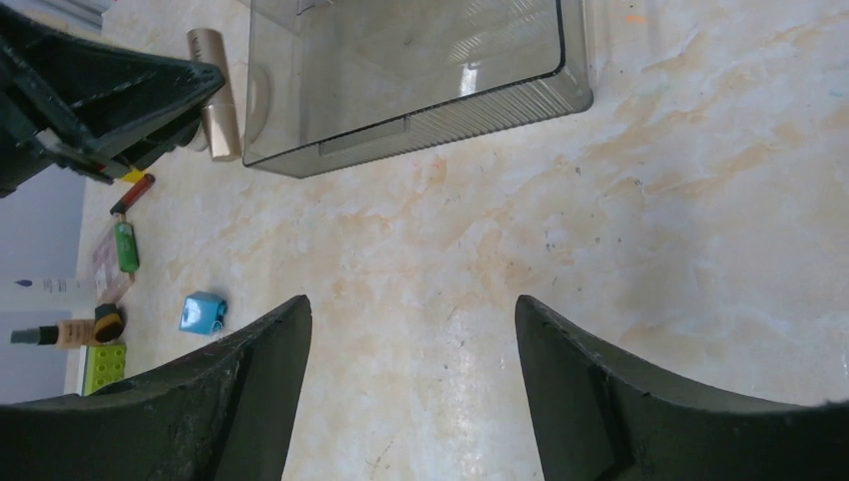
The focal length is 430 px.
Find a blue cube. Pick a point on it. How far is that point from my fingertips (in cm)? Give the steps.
Where the fingertips would meet: pixel (413, 303), depth ≈ 14.9 cm
Blue cube: pixel (204, 306), depth ≈ 38.6 cm
Forward = object depth - fingertip depth = 38.6 - 14.9 = 23.7 cm
Right of the fingertips ≈ -19.4 cm
Down from the fingertips ≈ 3.6 cm
Distance = sqrt(forward^2 + right^2 + down^2) = sqrt(23.7^2 + (-19.4)^2 + 3.6^2) = 30.8 cm
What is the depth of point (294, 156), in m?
0.299
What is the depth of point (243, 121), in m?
0.401
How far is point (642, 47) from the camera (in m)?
0.211
